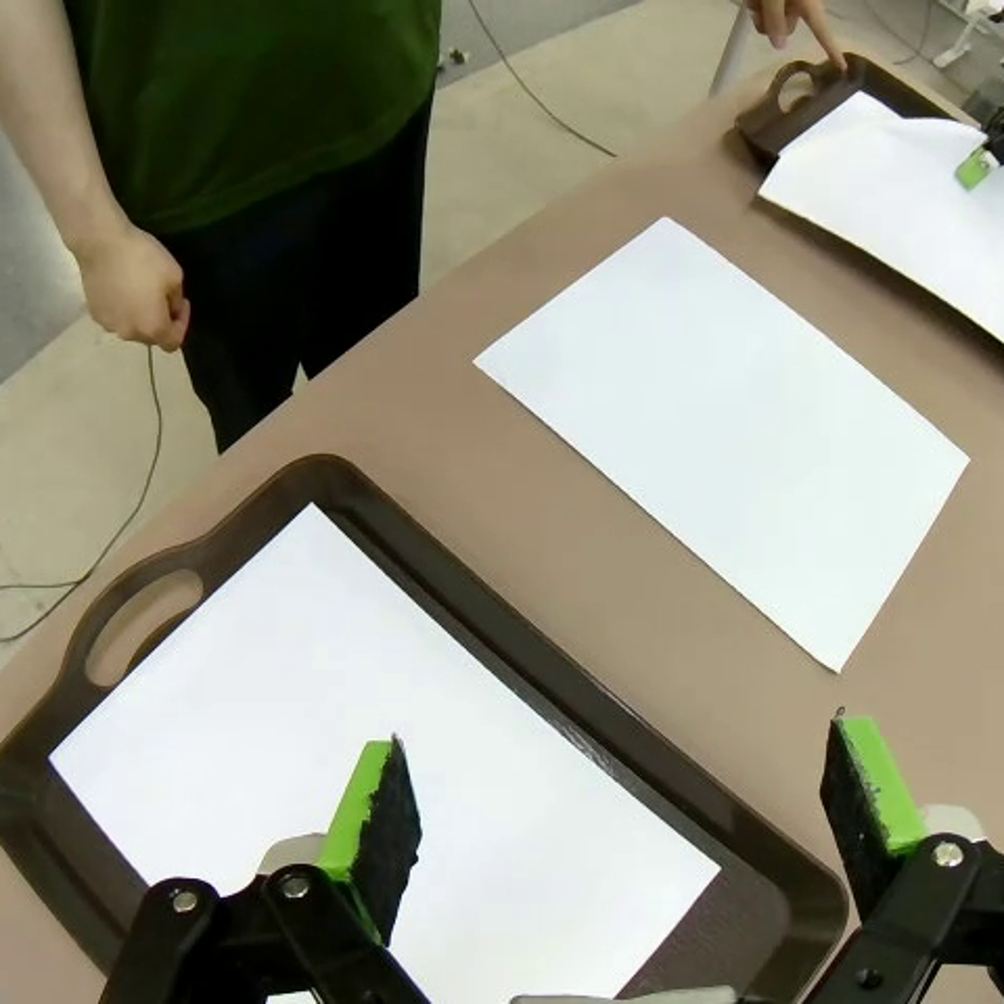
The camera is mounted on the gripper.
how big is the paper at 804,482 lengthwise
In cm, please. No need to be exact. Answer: 30 cm
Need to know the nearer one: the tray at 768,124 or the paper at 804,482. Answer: the paper
